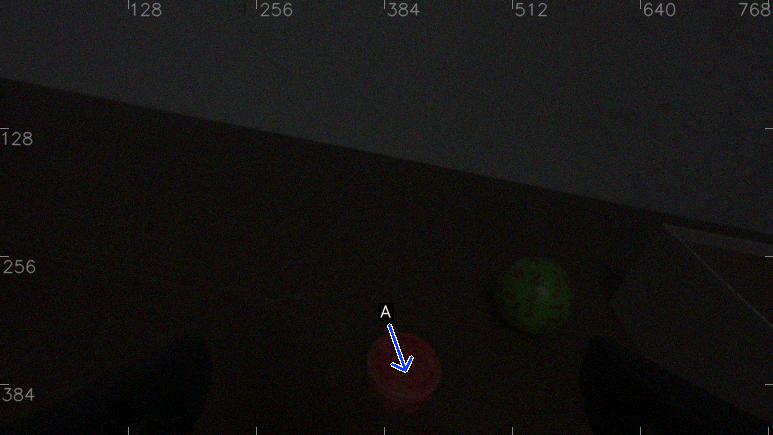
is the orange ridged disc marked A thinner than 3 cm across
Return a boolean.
False
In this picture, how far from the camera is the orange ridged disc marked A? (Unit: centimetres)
26 cm
